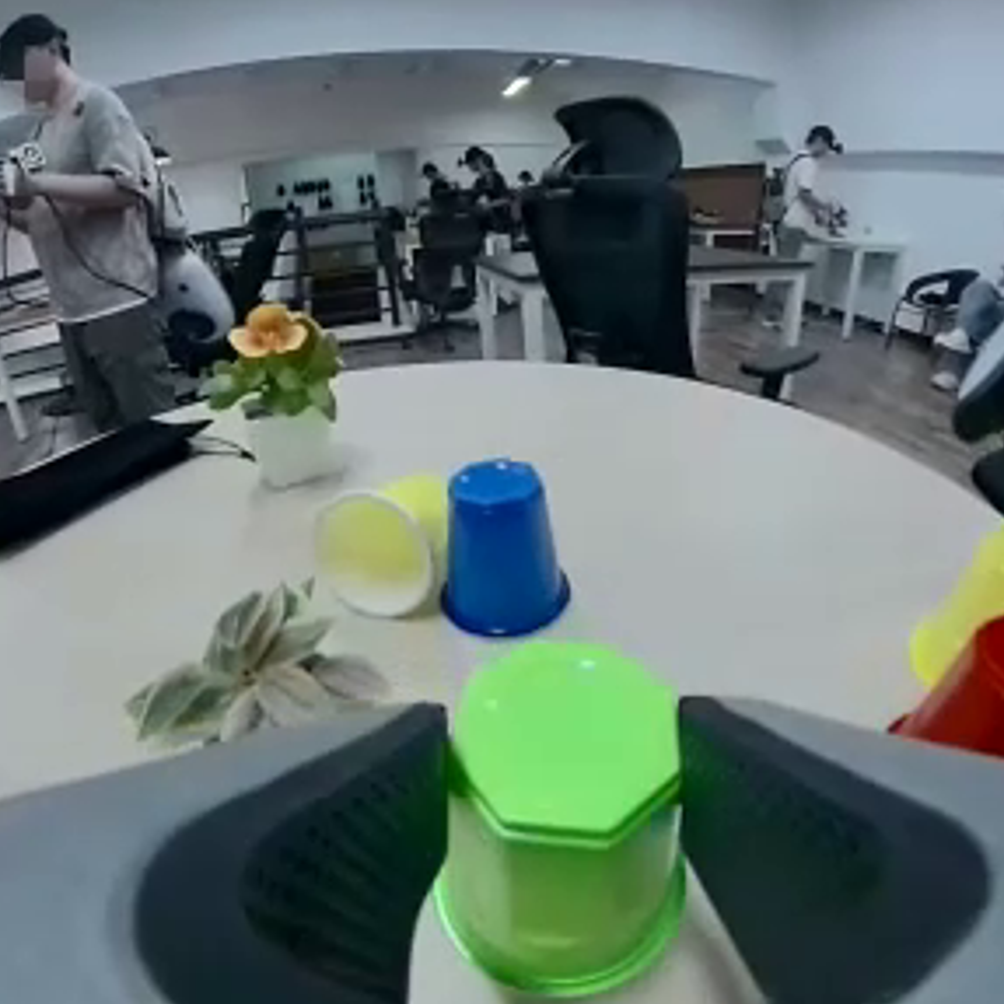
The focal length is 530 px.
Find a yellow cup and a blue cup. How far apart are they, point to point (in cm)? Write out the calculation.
Yellow cup: at (383, 540), depth ≈ 27.3 cm
Blue cup: at (502, 589), depth ≈ 26.2 cm
Difference across the image ≈ 6.9 cm
Depth difference = 27.3 − 26.2 = 1.1 cm
Straight-line distance = √(difference across the image² + depth difference²) = √(6.9² + 1.1²) = 7.0 cm
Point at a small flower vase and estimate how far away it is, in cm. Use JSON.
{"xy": [292, 446], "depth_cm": 39.4}
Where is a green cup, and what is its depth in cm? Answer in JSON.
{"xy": [561, 869], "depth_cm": 9.8}
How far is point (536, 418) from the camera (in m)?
0.546
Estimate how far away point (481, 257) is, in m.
2.188
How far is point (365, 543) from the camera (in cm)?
27.6
